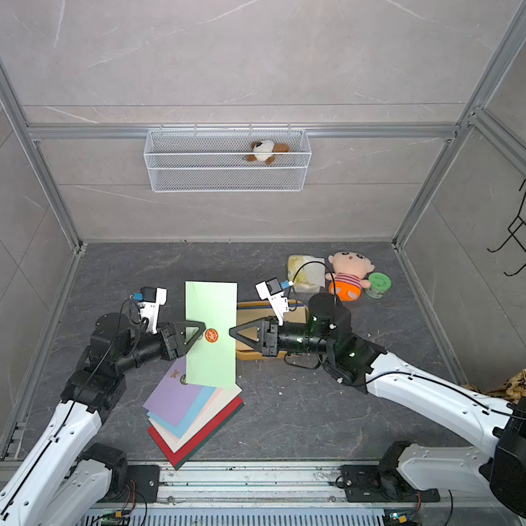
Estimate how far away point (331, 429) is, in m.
0.83
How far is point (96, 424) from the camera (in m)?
0.53
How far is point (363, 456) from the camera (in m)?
0.79
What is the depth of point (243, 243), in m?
1.23
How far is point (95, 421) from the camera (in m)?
0.53
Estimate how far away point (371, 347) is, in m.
0.59
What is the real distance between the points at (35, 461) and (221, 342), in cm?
36.3
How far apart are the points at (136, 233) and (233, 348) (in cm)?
70.3
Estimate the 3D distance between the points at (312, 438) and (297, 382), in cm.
13.9
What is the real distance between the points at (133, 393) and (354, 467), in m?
0.55
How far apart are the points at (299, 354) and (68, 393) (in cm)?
41.4
